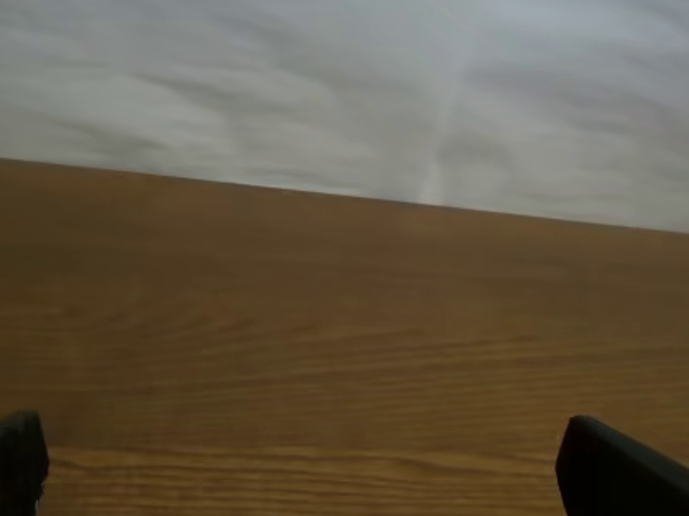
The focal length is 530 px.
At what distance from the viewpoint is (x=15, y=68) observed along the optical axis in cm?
51.5

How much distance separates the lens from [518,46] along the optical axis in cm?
60.4

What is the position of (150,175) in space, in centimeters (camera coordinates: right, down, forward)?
(-22.5, -9.6, 59.9)

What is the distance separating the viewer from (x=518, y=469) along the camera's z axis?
1.118 ft

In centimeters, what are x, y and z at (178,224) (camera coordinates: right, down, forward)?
(-16.4, -3.3, 51.2)

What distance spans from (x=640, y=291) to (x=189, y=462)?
20.14 inches

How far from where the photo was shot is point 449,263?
56.3 cm

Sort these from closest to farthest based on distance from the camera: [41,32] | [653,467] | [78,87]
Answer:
[653,467], [41,32], [78,87]

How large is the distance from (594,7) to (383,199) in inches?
12.10

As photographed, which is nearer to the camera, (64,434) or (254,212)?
(64,434)

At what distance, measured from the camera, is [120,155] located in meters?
0.586

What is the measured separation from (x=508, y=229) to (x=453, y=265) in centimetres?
15.3

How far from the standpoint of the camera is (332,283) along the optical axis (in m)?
0.482

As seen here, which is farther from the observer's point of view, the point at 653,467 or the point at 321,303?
the point at 321,303

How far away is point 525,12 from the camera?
23.04 inches

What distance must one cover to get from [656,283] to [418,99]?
0.338m

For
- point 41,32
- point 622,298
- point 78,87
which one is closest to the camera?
point 41,32

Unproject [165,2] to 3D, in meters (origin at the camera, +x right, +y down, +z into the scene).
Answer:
(-0.179, -0.256, 0.513)

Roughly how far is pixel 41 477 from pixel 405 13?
1.862 ft

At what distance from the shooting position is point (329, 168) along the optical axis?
0.643 m

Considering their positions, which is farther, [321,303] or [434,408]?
[321,303]

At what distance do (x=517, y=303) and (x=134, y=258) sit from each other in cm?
35.5

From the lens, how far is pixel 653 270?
66.0 centimetres
